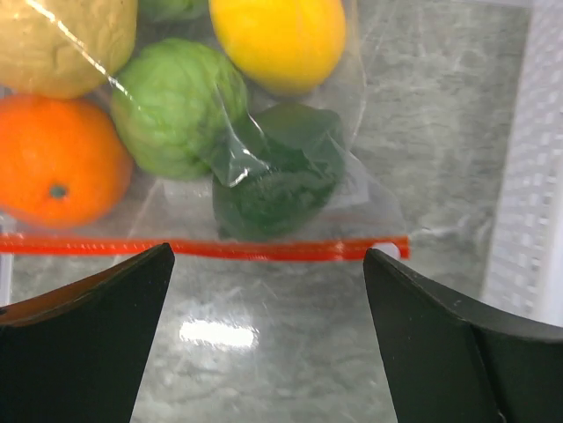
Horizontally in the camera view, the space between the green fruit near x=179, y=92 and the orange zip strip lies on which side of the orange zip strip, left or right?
Left
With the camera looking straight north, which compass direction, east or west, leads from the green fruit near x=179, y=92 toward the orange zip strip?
East
